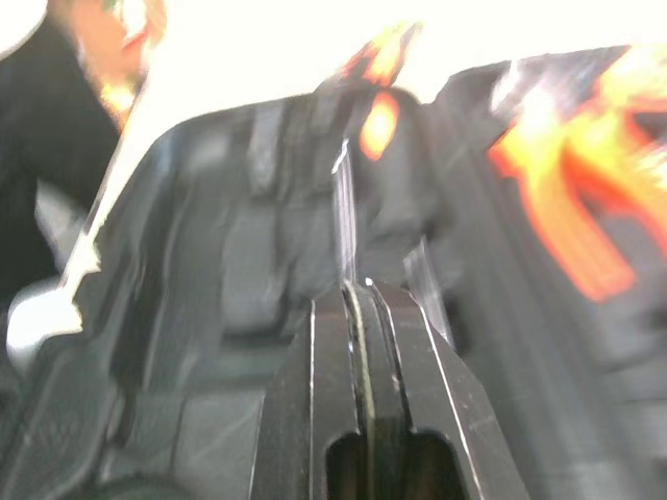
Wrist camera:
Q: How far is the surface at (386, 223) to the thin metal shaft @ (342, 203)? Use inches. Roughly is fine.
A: Around 1 inch, point to point.
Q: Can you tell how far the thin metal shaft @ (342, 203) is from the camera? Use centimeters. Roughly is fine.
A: 17 centimeters, roughly.
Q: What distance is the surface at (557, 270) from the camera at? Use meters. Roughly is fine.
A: Estimated at 0.12 meters.
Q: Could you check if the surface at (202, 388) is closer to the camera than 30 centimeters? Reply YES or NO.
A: YES
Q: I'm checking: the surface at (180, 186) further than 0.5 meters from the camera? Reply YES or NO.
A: NO
